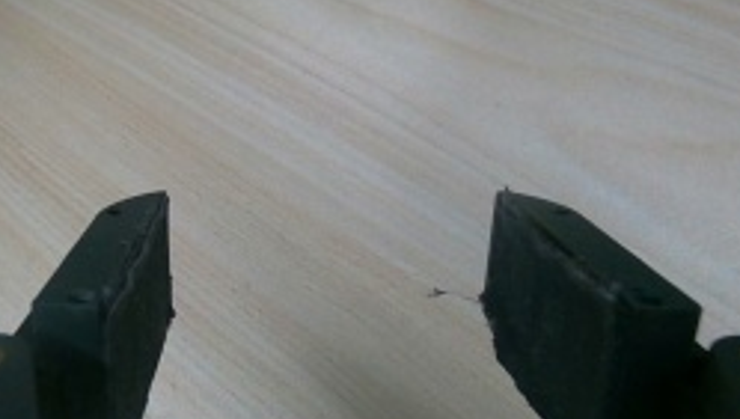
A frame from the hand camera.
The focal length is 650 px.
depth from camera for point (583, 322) 79mm
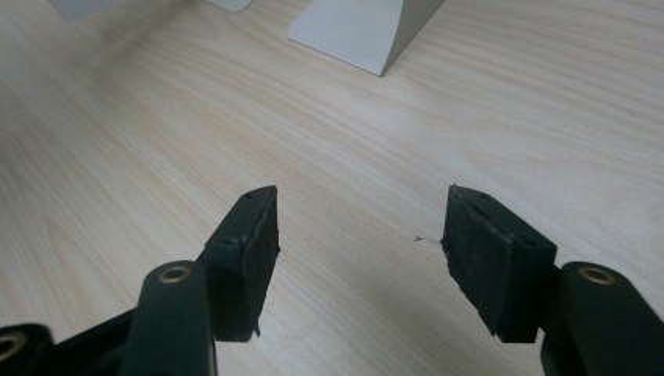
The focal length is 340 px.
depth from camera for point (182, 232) 190mm
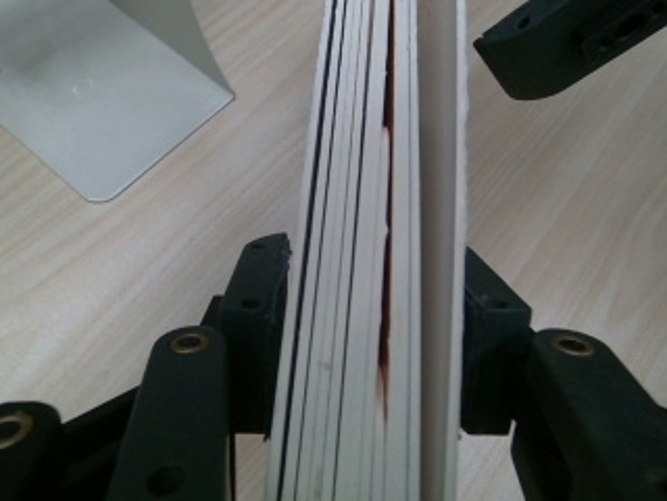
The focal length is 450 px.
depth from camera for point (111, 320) 173mm
